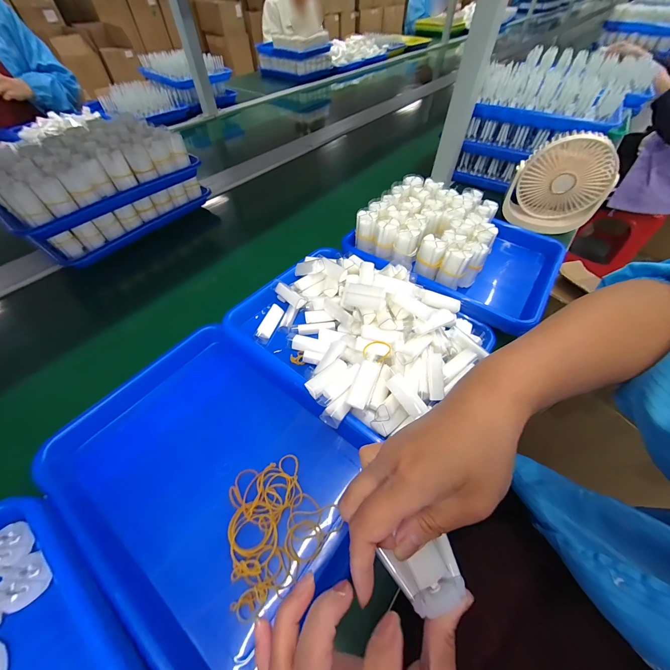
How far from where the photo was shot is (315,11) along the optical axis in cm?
151.5

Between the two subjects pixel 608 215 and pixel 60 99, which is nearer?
pixel 60 99

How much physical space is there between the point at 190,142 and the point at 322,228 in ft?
2.094

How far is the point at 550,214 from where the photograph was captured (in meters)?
0.580

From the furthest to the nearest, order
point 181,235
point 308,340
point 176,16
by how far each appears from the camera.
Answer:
point 176,16 → point 181,235 → point 308,340

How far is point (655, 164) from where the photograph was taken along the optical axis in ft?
3.430

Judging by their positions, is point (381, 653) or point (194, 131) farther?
point (194, 131)

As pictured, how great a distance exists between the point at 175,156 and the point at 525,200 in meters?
0.705

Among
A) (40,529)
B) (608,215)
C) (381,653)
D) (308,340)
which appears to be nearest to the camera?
(381,653)

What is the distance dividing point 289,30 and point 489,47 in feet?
5.379

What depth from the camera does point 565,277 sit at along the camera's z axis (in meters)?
0.772

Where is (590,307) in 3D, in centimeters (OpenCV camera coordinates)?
(20.3, -2.2, 22.6)

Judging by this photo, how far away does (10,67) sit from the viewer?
0.918 meters

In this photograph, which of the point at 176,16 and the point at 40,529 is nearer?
the point at 40,529

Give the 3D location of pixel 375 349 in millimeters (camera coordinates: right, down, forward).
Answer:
(51, 18, 354)

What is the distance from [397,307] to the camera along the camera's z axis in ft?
1.217

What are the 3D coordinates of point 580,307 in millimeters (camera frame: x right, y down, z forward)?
(196, -22, 227)

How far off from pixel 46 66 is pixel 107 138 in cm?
90.0

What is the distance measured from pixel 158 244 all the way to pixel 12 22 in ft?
3.237

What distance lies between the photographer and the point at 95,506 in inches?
11.37

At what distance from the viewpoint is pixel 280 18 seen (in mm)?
1499

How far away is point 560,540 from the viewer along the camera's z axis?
22.8 cm

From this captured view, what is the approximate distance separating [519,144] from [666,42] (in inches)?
49.68
